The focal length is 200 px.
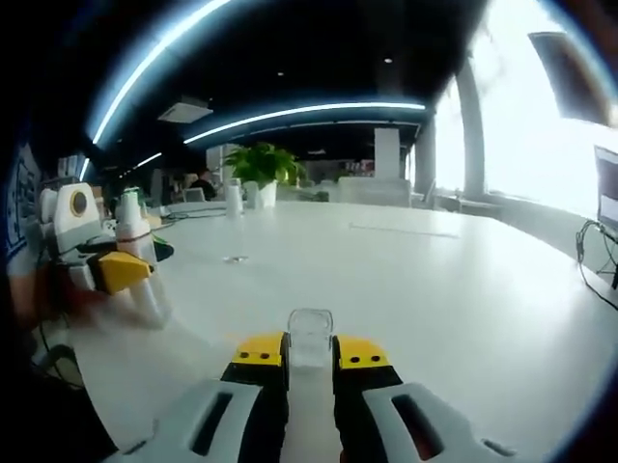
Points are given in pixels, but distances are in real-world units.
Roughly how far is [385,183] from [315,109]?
3277mm

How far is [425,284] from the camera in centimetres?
22.8

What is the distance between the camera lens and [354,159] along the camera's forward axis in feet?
16.54

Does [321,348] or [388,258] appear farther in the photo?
[388,258]

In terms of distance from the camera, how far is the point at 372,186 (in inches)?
48.05

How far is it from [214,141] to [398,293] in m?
5.89

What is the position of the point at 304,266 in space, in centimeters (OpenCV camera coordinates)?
(-1.8, 3.9, 29.0)

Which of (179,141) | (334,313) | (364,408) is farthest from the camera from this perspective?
(179,141)

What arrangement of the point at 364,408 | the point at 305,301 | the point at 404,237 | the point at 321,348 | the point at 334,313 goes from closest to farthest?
the point at 364,408 < the point at 321,348 < the point at 334,313 < the point at 305,301 < the point at 404,237

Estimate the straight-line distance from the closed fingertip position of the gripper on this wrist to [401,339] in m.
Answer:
0.06

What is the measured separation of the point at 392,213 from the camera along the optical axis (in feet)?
2.72

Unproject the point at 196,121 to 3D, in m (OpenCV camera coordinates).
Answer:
(-2.691, -2.624, 3.415)

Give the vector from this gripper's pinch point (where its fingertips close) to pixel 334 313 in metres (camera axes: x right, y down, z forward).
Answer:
(0.004, 0.013, 0.050)

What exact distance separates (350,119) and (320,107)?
111.9cm

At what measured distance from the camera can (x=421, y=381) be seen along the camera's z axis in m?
0.09

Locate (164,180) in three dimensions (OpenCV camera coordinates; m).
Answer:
(-4.170, -1.587, 4.289)

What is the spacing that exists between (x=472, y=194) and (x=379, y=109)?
118.36 inches

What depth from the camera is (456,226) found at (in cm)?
61.3

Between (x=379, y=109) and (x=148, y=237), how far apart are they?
4.81 meters

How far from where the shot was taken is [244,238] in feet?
1.42

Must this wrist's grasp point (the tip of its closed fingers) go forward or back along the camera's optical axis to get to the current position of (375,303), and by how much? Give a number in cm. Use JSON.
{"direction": "forward", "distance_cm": 6.6}

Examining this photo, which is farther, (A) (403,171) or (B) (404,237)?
(A) (403,171)

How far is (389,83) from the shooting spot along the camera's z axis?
256.3cm

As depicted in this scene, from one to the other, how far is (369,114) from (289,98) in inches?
74.45

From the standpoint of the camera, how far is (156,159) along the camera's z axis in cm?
402.9

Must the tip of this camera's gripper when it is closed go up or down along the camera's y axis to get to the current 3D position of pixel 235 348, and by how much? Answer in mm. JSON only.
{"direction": "down", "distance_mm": 26}
